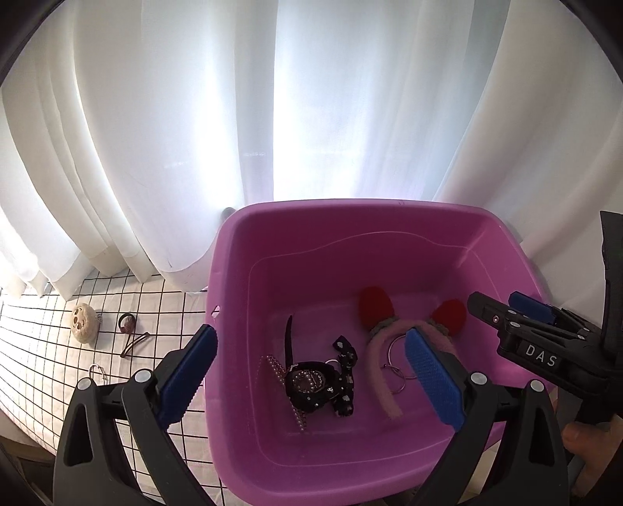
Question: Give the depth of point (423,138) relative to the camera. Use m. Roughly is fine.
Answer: 0.21 m

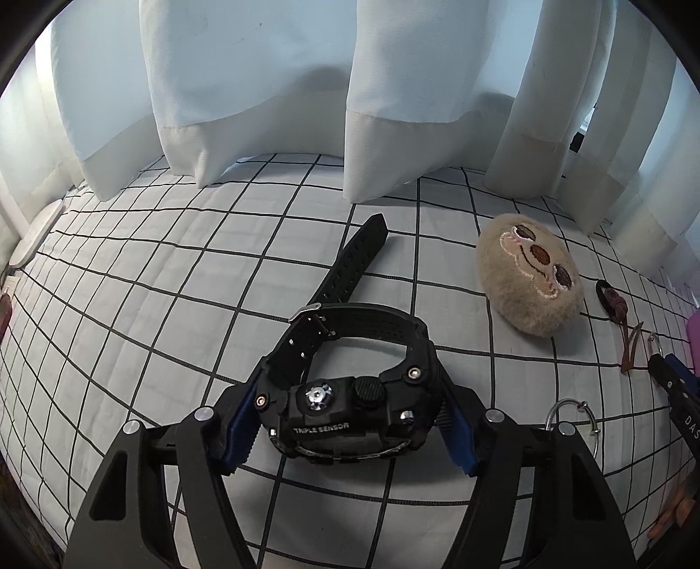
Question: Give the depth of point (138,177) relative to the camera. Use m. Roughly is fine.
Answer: 0.24 m

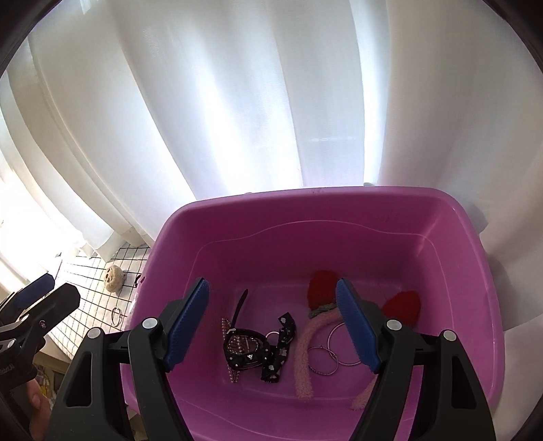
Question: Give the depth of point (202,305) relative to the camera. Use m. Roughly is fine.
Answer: 0.10 m

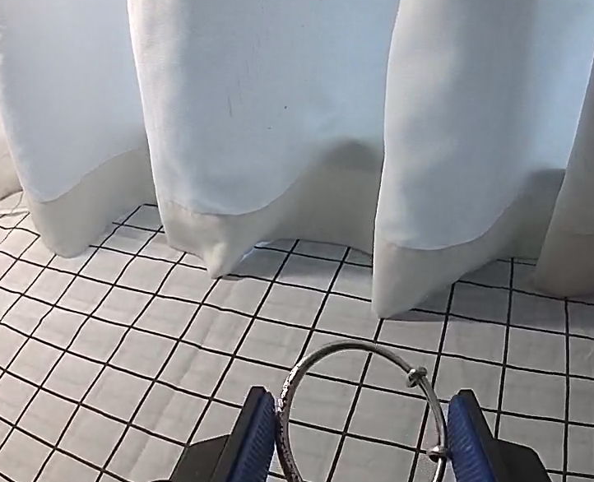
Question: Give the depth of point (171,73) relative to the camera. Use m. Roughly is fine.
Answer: 0.32 m

